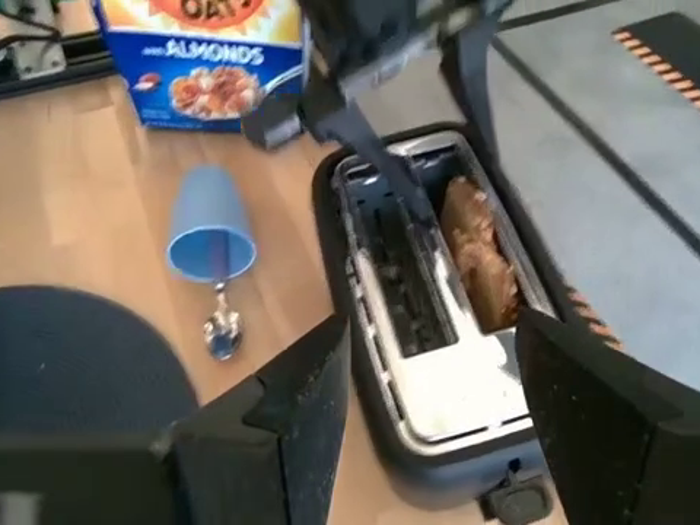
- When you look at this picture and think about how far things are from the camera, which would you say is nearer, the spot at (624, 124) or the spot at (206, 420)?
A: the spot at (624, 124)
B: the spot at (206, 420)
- B
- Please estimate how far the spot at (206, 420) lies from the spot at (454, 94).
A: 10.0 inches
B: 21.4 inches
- A
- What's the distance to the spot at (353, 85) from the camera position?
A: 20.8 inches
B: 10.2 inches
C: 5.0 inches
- B
